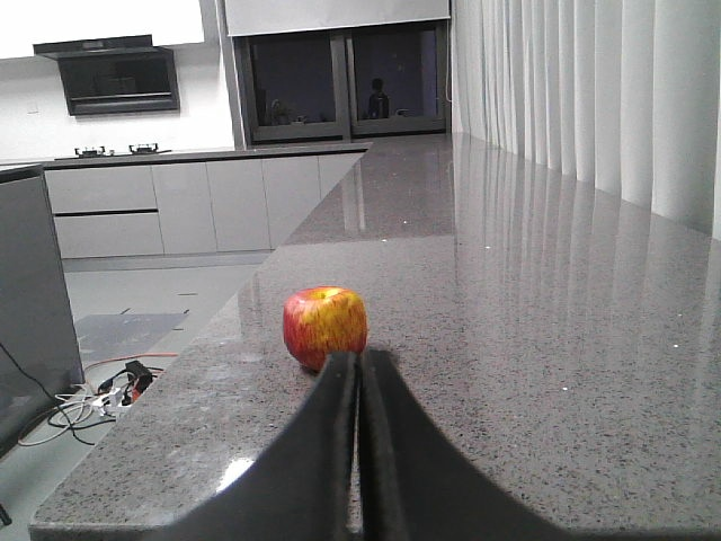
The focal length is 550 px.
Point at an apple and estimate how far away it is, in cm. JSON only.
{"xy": [326, 326], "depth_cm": 44.1}
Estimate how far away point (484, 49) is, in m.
2.736
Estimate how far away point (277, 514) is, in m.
0.065
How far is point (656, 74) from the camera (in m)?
0.916
